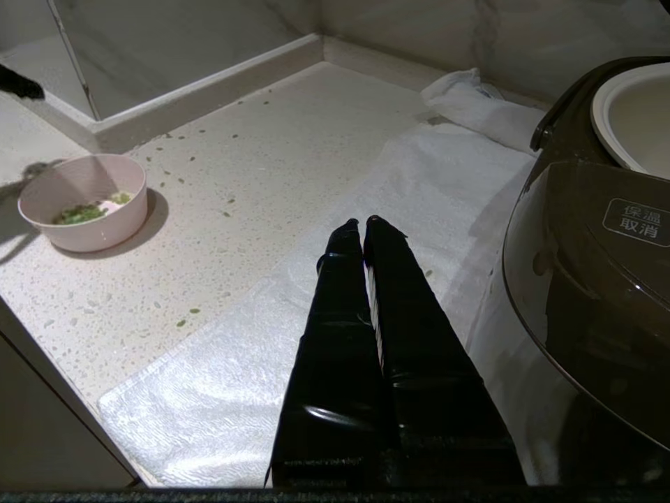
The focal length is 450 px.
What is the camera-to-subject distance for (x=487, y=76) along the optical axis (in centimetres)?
62.3

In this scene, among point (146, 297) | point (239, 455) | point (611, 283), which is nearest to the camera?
point (611, 283)

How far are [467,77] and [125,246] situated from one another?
1.519ft

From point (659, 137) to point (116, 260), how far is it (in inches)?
19.02

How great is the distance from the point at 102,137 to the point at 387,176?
1.144 feet

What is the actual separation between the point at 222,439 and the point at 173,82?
0.482m

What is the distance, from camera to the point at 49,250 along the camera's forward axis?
1.469 feet

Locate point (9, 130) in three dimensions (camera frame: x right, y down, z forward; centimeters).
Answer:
(-45.3, -16.8, 61.7)

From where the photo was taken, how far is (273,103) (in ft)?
2.185

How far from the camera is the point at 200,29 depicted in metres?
0.596

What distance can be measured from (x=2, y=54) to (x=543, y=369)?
81.3 cm

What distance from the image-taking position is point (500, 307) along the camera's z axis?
0.663 ft

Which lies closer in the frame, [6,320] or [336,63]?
[6,320]

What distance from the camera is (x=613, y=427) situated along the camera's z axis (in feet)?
0.519

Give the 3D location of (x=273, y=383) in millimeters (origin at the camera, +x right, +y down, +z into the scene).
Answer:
(-46, 98, 333)

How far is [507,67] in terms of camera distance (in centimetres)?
59.9

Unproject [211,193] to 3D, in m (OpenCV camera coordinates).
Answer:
(-0.142, -0.066, 0.511)

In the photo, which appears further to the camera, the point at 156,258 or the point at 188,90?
the point at 188,90

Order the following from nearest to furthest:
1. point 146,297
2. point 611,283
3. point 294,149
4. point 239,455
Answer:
point 611,283, point 239,455, point 146,297, point 294,149

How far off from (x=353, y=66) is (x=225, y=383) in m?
0.584

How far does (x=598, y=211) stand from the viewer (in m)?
0.164

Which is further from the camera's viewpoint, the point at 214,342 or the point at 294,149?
the point at 294,149

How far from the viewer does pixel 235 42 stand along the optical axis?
2.129 ft
